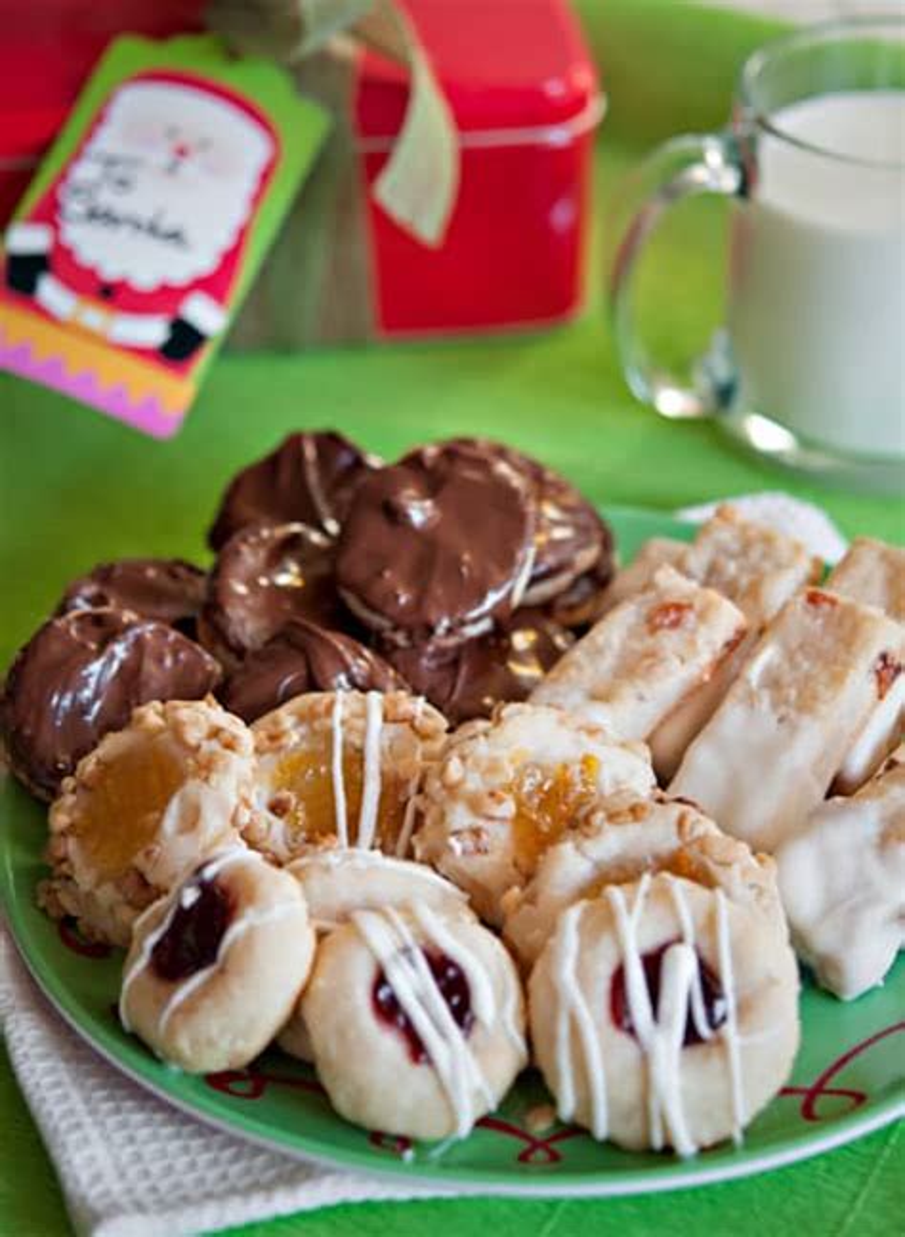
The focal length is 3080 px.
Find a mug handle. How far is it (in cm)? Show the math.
Position in the image: (646, 212)
Endpoints: (661, 413), (680, 138)
Apparent span = √((680 - 661)² + (413 - 138)²) = 276 px
True span ≈ 6.5 cm
Depth = focal length × true span / apparent span = 3080 × 6.5 / 276 = 72.5 cm
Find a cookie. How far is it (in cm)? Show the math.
Position in the image: (663, 1014)
Endpoints: (657, 1150), (669, 875)
Apparent span = √((669 - 657)² + (1150 - 875)²) = 275 px
True span ≈ 4.6 cm
Depth = focal length × true span / apparent span = 3080 × 4.6 / 275 = 51.5 cm
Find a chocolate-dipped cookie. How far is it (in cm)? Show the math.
Position in the image: (438, 545)
Endpoints: (365, 623), (512, 466)
Apparent span = √((512 - 365)² + (623 - 466)²) = 215 px
True span ≈ 4.3 cm
Depth = focal length × true span / apparent span = 3080 × 4.3 / 215 = 61.6 cm
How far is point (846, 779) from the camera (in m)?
0.579
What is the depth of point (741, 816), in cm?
57.3
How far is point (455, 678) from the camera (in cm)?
60.9
